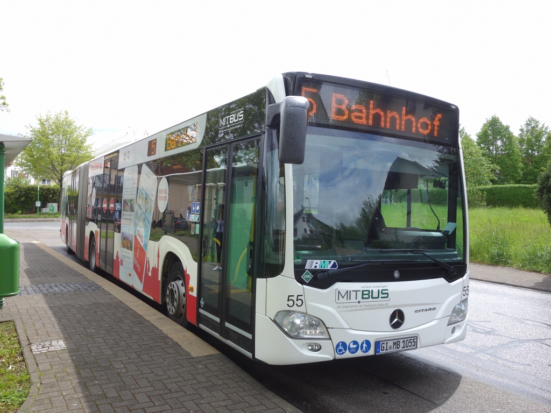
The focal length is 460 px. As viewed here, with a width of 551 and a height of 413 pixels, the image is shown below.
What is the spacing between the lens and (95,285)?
30.6 feet

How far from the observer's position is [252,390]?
4.19 m

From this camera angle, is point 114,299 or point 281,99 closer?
point 281,99

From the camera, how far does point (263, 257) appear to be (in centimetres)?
423

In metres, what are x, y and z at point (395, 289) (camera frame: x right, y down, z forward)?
(1.11, 0.77, 4.32)

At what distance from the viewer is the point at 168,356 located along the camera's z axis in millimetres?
4996

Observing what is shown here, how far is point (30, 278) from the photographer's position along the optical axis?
394 inches

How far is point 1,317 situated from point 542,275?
13.4 m

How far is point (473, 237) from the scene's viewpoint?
1747 cm

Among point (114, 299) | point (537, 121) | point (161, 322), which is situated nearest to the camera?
point (161, 322)

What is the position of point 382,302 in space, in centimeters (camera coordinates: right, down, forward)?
(99, 88, 427)

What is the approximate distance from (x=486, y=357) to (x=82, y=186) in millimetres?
11234

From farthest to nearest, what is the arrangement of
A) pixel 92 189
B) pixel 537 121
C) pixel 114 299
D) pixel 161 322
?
pixel 537 121 > pixel 92 189 > pixel 114 299 > pixel 161 322

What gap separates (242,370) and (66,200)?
14.2 m

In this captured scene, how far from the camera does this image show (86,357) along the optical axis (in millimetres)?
4852

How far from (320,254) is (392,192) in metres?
1.02

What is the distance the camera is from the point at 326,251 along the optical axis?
4.09 metres

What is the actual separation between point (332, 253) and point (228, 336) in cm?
154

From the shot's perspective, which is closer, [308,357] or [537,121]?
[308,357]

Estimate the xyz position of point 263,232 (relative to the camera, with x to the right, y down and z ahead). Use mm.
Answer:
(-110, 238, 4234)

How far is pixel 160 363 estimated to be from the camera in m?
4.77

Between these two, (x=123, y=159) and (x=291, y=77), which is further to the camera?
(x=123, y=159)

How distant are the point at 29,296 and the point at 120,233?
76.7 inches
